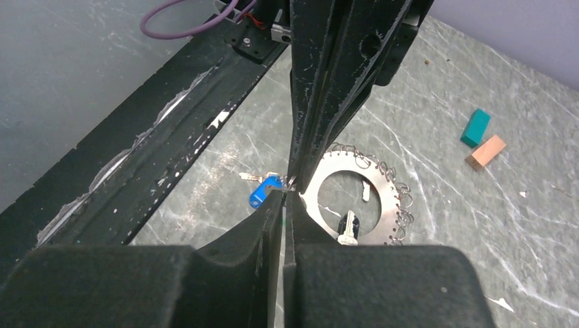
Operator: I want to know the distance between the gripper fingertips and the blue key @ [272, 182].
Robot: The gap from the gripper tips to the blue key @ [272, 182] is around 219 millimetres.
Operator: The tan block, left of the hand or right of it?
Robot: The side of the gripper that the tan block is on is the right.
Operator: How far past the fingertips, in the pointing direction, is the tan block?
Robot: In the gripper's forward direction, the gap from the tips to the tan block measures 228 millimetres.
